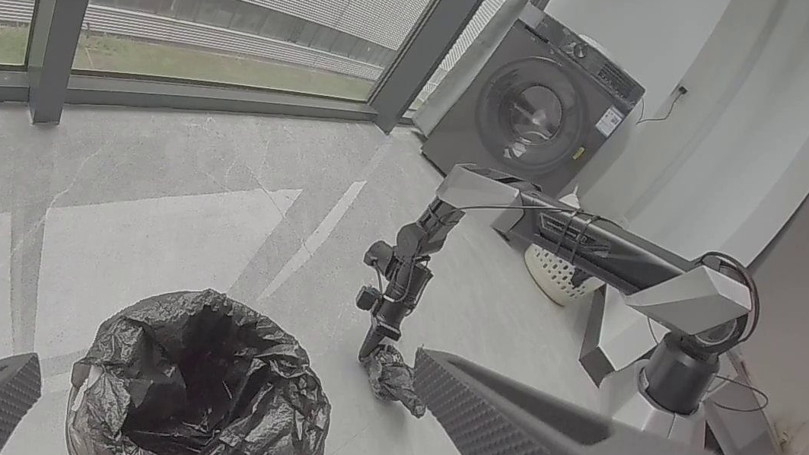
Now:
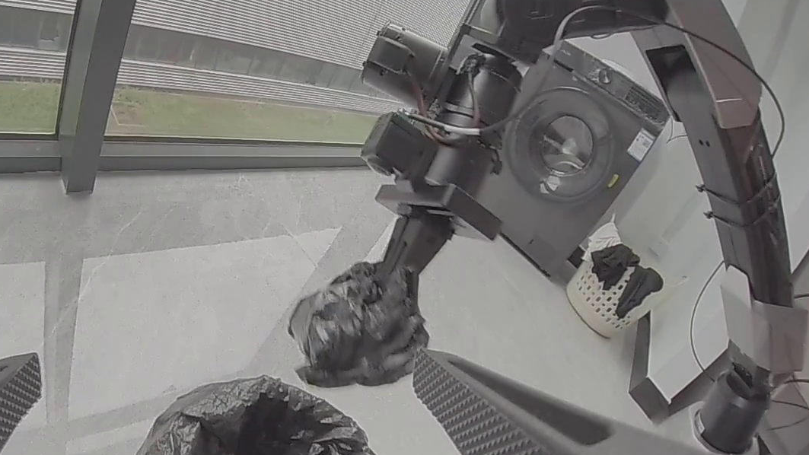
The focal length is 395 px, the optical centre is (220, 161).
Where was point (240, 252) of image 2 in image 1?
[203, 189]
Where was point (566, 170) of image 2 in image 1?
[533, 139]
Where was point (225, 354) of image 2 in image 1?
[181, 283]
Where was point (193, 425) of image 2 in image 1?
[135, 329]
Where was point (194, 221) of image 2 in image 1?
[159, 157]
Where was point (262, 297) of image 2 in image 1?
[222, 232]
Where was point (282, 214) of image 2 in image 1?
[248, 156]
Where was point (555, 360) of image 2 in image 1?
[508, 319]
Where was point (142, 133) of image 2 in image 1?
[110, 69]
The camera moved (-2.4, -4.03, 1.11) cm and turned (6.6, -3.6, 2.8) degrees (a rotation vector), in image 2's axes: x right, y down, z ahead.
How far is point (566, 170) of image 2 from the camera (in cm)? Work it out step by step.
In image 1: (533, 139)
Lens distortion: too large to triangulate
Depth by eye ≈ 123.4 cm
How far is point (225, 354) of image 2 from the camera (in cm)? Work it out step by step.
In image 1: (181, 283)
Lens distortion: too large to triangulate
Depth by eye ≈ 66.0 cm
